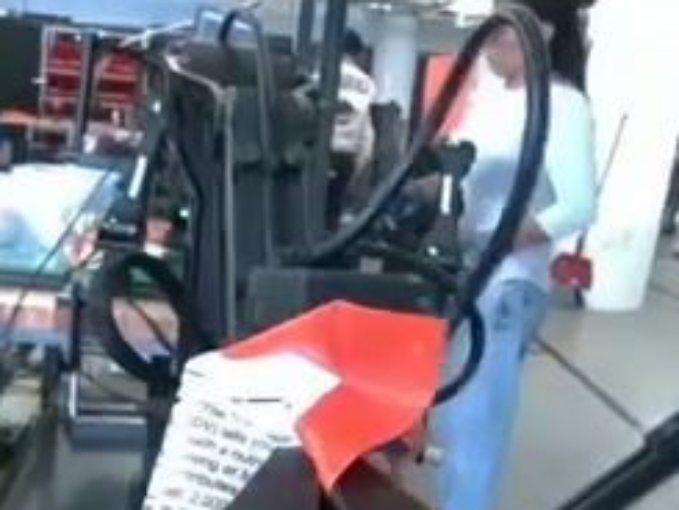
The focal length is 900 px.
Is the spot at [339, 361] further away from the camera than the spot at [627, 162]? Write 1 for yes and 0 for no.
0
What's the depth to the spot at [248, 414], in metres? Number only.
0.11
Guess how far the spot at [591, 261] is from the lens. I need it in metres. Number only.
5.51
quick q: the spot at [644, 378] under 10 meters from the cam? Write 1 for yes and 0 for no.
1
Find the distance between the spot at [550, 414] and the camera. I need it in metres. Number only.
3.94
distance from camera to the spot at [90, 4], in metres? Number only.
5.24
